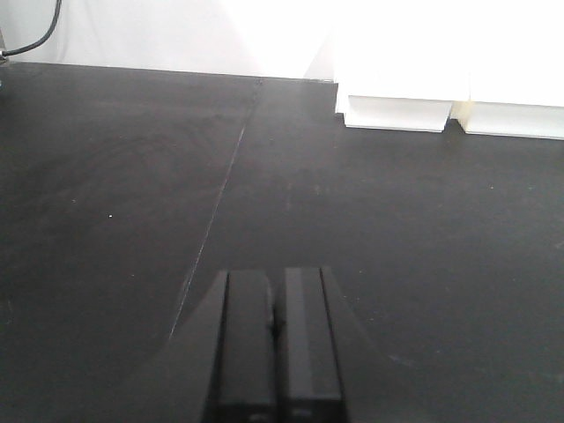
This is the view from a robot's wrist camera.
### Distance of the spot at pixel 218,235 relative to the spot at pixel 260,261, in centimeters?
Approx. 5.0 cm.

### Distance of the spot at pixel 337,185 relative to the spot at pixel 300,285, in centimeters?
Approx. 36.8 cm.

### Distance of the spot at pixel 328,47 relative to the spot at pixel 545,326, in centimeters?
Approx. 56.1 cm.

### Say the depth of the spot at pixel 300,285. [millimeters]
Approx. 101 mm.

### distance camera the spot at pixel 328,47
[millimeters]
Approx. 745 mm.

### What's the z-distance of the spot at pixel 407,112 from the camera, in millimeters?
Approx. 569 mm.

